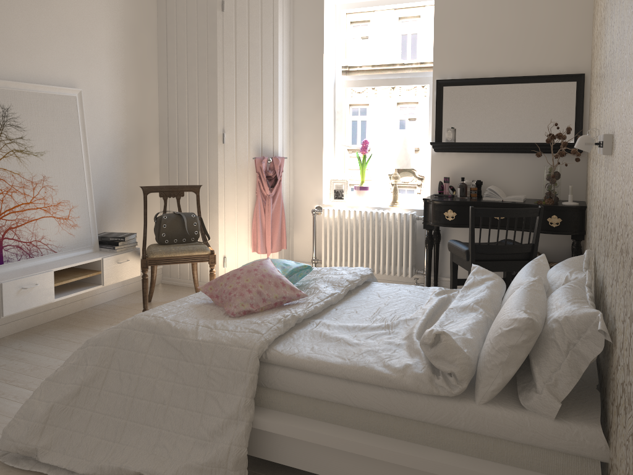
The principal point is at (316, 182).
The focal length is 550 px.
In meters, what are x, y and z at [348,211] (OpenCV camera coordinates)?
(0.27, 0.24, 4.54)

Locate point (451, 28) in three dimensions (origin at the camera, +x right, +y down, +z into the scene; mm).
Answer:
(1054, -1200, 4257)

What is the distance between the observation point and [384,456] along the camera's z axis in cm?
171

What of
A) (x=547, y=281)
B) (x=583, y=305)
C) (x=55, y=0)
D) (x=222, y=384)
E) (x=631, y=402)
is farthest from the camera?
(x=55, y=0)

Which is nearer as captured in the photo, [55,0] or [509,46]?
[55,0]

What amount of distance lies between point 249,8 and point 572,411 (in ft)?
12.4

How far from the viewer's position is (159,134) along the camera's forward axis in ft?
15.4

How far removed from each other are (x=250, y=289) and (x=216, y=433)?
2.03ft

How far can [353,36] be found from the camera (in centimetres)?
490

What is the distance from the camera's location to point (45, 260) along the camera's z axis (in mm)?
3531

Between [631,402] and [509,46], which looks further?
[509,46]

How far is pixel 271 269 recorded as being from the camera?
248cm

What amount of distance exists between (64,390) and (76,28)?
8.78ft

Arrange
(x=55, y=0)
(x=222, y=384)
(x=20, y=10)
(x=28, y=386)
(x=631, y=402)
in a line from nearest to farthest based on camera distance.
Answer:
(x=631, y=402) < (x=222, y=384) < (x=28, y=386) < (x=20, y=10) < (x=55, y=0)

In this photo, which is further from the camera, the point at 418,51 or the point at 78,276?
the point at 418,51

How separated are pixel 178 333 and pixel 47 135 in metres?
2.15

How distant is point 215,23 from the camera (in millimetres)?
4393

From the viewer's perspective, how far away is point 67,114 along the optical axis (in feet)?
12.4

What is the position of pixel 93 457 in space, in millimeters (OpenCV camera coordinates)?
(-819, 1009, 2004)

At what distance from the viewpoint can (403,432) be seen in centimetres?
176

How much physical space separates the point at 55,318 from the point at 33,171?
3.46ft

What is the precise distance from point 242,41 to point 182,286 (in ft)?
6.98

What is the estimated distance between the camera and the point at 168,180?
4697 mm
